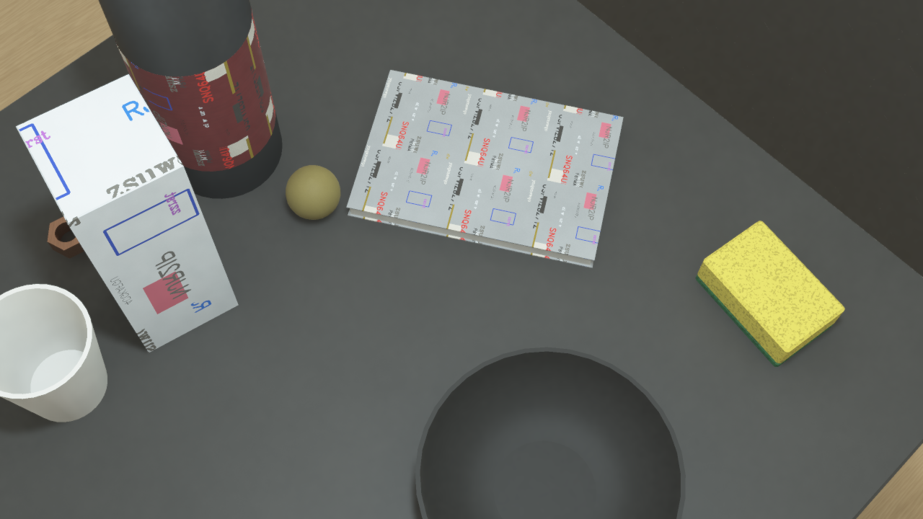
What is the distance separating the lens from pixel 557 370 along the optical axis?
2.484 feet

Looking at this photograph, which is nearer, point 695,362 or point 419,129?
point 695,362

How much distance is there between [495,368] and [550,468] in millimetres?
76

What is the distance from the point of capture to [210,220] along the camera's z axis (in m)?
0.835

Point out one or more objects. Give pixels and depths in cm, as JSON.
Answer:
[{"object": "book", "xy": [487, 168], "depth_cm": 84.4}, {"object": "box", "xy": [131, 210], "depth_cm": 63.9}]

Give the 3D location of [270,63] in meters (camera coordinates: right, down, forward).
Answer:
(-0.152, -0.155, 0.898)

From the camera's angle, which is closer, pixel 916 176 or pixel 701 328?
pixel 701 328

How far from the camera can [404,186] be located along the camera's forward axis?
0.836 meters

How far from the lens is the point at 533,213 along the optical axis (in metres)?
0.827

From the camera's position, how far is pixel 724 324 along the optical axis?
80.5cm

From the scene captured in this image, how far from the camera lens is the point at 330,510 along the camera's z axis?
74.2 cm

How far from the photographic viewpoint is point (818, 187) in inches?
51.20

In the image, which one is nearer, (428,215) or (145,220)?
(145,220)

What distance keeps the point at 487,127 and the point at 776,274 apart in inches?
9.43

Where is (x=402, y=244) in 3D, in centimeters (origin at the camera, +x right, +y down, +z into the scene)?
(-4.4, -1.1, 82.9)

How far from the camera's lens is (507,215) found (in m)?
0.826

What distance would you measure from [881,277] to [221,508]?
49.3 cm

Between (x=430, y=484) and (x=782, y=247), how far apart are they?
0.299 metres
